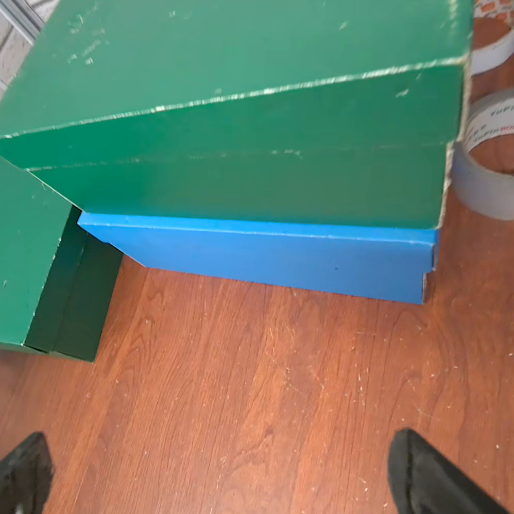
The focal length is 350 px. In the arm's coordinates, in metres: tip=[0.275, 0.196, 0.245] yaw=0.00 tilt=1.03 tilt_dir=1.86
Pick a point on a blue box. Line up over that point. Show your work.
Blue box: at (375, 263)
Going straight down, the gripper lands at: (353, 461)
Gap right in the image ≈ 0.046 m
Gap up in the image ≈ 0.120 m
Image right, in the arm's axes = (cos(yaw), sin(yaw)) = (cos(0.00), sin(0.00)) = (1.000, 0.000)
Image up, in the arm's axes = (-sin(yaw), cos(yaw)) = (0.000, 1.000)
Move = gap right * image right + gap up * image up = 0.046 * (1.000, 0.000) + 0.120 * (0.000, 1.000) = (0.046, 0.120) m
Goal = tip + move = (0.275, 0.196) + (0.046, 0.120) = (0.321, 0.316) m
Distance to move = sqrt(0.046^2 + 0.120^2) = 0.129 m
Lined up before the move (within 0.02 m)? 0.129 >= 0.02, so no
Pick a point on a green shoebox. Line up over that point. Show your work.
Green shoebox: at (255, 85)
Going straight down, the gripper lands at: (353, 461)
Gap right in the image ≈ 0.011 m, after correcting for the viewing angle (in raw pixels, the point is left of the landing spot)
Gap up in the image ≈ 0.140 m
Image right, in the arm's axes = (cos(yaw), sin(yaw)) = (cos(0.00), sin(0.00)) = (1.000, 0.000)
Image up, in the arm's axes = (-sin(yaw), cos(yaw)) = (0.000, 1.000)
Move = gap right * image right + gap up * image up = 0.011 * (1.000, 0.000) + 0.140 * (0.000, 1.000) = (0.011, 0.140) m
Goal = tip + move = (0.275, 0.196) + (0.011, 0.140) = (0.286, 0.336) m
Distance to move = sqrt(0.011^2 + 0.140^2) = 0.140 m
Lined up before the move (within 0.02 m)? 0.140 >= 0.02, so no
